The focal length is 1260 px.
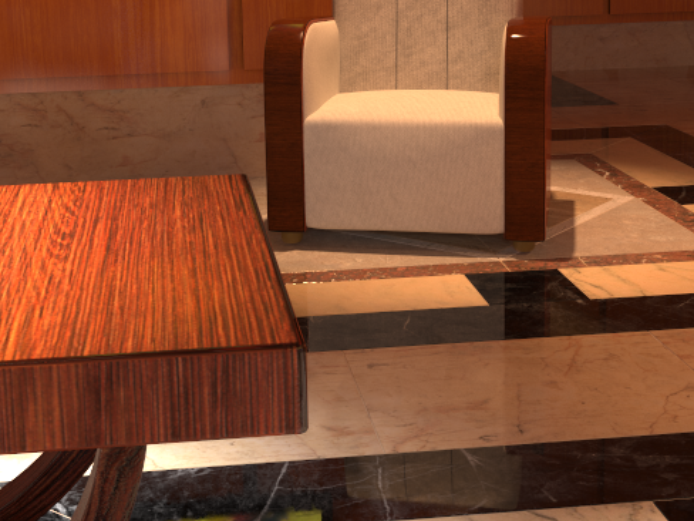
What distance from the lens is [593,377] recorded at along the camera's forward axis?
2497mm

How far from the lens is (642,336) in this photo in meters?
2.71

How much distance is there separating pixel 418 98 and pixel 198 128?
1.07 m

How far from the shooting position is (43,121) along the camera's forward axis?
13.5 ft

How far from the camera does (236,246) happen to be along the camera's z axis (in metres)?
1.44

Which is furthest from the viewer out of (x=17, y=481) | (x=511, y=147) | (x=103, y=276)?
(x=511, y=147)

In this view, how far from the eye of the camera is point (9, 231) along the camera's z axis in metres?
1.53

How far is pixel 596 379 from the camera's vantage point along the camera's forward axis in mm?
2490

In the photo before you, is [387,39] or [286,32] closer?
[286,32]

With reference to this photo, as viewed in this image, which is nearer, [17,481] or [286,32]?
[17,481]

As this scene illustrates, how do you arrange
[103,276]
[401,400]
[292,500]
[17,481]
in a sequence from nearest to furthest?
[103,276] → [17,481] → [292,500] → [401,400]

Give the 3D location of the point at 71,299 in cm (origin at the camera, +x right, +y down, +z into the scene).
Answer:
(-28, 4, 127)

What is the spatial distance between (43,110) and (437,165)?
59.5 inches

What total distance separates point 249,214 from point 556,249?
1889mm

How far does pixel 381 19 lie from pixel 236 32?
0.69 metres

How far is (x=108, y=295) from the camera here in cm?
128

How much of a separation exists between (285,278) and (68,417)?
2.03 metres

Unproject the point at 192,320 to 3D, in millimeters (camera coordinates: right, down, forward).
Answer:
(-146, 56, 1199)

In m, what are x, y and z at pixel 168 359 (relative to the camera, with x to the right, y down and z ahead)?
(-0.16, 0.09, 1.12)

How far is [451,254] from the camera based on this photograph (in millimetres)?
3329

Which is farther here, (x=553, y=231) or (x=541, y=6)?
(x=541, y=6)

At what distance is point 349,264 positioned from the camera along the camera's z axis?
10.7ft

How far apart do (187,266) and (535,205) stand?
2002 mm
